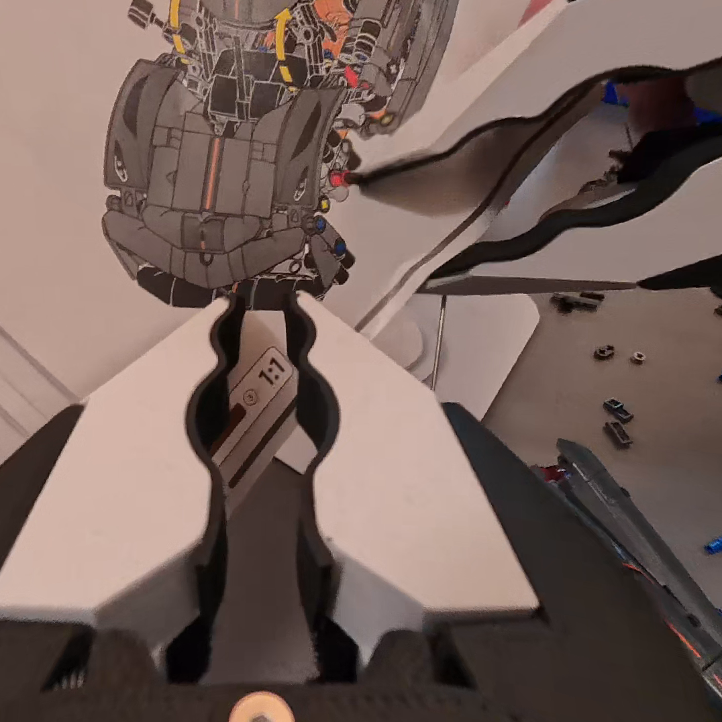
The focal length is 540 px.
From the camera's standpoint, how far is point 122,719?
4.7cm

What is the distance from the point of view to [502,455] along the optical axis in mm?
90

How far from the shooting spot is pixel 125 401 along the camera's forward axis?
0.292 feet

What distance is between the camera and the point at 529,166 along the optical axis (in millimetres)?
190

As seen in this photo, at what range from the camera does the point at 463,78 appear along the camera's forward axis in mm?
151

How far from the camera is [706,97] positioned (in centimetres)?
16.4

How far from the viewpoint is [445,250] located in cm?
17.5

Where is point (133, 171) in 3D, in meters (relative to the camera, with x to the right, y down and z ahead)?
(-0.057, -0.047, 0.125)

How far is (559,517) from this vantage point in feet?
0.265

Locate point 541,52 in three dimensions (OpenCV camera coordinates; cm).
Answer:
(4.2, -7.7, 14.2)

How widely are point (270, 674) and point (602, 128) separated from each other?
1.995ft

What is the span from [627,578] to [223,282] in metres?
0.106

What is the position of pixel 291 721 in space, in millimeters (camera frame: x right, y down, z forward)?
(-7, 33, 50)

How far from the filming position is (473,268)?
0.548 feet
